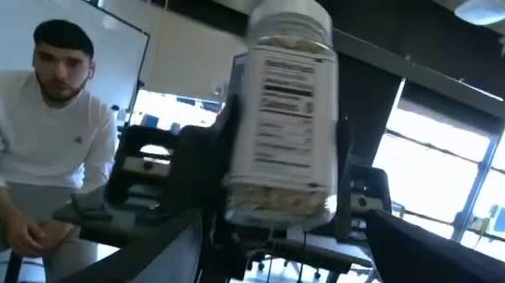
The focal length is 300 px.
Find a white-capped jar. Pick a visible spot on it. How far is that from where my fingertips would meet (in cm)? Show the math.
Where the fingertips would meet: at (286, 220), depth ≈ 10.9 cm
White-capped jar: at (281, 185), depth ≈ 11.8 cm
Forward = object depth - fingertip depth = 11.8 - 10.9 = 0.9 cm
Right of the fingertips ≈ -0.1 cm
Down from the fingertips ≈ -1.2 cm
Distance = √(forward² + right² + down²) = √(0.9² + (-0.1)² + (-1.2)²) = 1.5 cm
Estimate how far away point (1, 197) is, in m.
0.840
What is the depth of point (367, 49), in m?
2.959
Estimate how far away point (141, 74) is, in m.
2.556
